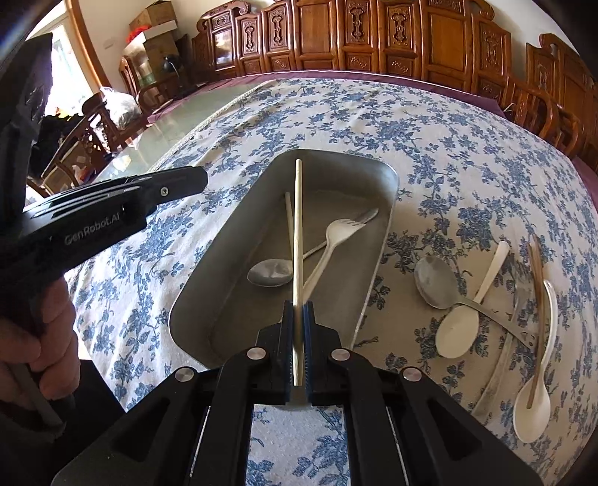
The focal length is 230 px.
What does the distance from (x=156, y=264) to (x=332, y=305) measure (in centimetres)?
20.7

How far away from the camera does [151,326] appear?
197 millimetres

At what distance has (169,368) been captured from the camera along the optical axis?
16.9cm

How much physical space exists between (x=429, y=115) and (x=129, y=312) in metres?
0.582

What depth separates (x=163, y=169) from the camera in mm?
373

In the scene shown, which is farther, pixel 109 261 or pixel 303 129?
pixel 303 129

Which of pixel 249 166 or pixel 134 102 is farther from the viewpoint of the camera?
pixel 134 102

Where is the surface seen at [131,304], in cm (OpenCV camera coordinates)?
(-19.7, 6.2, 21.6)

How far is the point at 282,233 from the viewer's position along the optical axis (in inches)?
9.12

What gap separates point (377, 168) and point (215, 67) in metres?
1.785

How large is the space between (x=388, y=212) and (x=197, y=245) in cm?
21.0

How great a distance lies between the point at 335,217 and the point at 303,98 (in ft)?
1.247

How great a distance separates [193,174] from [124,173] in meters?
0.501

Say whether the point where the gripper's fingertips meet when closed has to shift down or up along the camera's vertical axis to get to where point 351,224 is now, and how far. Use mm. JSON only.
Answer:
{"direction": "up", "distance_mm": 60}

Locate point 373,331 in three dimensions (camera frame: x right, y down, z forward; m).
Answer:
(0.059, 0.062, 0.166)

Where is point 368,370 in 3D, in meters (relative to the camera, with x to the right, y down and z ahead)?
(0.024, 0.040, 0.069)

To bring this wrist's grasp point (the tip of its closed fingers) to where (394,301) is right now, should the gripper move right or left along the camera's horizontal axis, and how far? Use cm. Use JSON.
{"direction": "right", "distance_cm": 7.9}

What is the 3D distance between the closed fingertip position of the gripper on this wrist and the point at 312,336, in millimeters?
39

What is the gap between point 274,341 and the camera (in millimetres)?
90

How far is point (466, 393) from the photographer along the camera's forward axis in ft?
0.391

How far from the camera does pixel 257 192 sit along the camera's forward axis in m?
0.206

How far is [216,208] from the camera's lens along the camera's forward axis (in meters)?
0.274

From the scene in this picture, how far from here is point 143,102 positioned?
108.7 cm

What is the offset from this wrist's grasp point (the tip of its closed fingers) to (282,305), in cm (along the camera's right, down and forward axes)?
(-1.4, 0.8, 6.2)

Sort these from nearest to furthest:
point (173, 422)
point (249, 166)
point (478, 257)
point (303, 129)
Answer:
point (173, 422) < point (478, 257) < point (249, 166) < point (303, 129)

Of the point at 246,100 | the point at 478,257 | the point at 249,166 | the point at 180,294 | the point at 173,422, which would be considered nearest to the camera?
the point at 173,422

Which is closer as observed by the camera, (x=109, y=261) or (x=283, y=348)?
(x=283, y=348)
